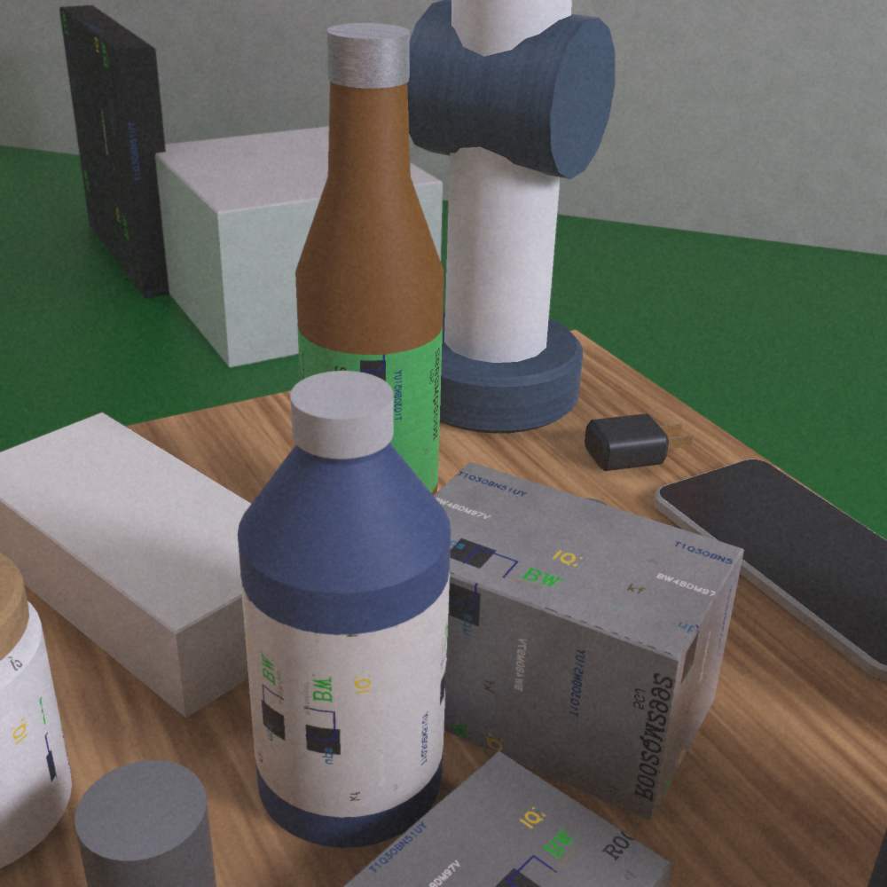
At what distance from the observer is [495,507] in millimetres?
424

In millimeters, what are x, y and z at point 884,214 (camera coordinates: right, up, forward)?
(1183, 615, 3011)

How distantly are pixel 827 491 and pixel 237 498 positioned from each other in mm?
1721

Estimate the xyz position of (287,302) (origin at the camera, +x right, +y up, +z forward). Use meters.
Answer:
(-0.327, 0.297, 2.361)

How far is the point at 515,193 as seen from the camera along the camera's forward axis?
57.0 cm

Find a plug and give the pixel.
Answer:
(631,441)

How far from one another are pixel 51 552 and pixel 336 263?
0.17 m

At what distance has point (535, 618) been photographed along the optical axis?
1.234 ft

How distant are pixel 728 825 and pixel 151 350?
2.19 metres

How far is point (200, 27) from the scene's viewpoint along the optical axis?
10.897ft

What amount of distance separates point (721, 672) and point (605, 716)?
0.321 ft

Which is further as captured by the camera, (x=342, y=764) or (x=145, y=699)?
(x=145, y=699)

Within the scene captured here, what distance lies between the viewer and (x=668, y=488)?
0.56 m

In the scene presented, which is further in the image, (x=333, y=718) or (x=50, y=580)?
(x=50, y=580)

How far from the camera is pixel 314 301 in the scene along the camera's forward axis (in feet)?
1.44

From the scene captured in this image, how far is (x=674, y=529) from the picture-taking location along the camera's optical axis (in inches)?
16.33

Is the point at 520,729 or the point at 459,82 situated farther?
the point at 459,82

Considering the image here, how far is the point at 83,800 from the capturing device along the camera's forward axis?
32.9 centimetres

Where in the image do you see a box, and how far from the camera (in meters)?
(581, 634), 0.369 meters
